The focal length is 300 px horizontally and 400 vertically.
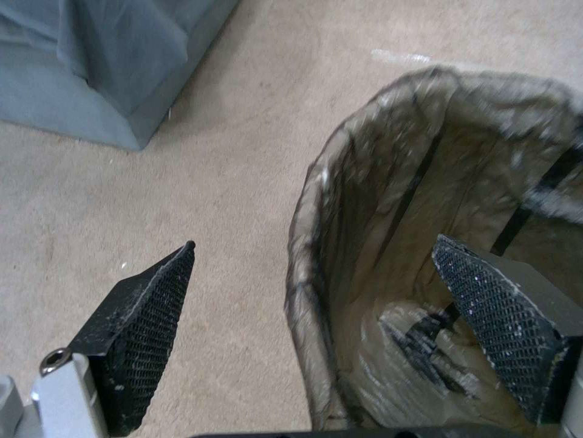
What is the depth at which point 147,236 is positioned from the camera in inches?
19.46

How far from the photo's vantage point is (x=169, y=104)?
2.097ft

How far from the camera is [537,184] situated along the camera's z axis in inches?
9.06

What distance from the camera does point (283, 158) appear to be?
1.839 ft

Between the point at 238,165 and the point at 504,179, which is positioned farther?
the point at 238,165

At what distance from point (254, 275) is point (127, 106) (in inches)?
11.50

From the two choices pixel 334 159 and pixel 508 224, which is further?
pixel 508 224

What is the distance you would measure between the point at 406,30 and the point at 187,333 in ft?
2.335

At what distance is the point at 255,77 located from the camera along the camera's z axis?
68.3 centimetres

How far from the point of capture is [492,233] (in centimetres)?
27.8

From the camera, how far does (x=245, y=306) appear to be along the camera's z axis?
1.407 ft

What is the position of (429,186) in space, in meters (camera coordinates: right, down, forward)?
(0.124, -0.024, 0.267)

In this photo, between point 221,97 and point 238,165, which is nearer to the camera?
point 238,165

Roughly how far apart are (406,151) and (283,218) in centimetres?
28.2

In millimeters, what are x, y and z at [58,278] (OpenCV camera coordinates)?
(-357, 65, 452)

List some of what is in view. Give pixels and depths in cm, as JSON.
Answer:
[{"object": "trash bin", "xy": [388, 182], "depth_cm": 25.4}]

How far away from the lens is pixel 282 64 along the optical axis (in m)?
0.701

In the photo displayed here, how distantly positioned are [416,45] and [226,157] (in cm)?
49.2
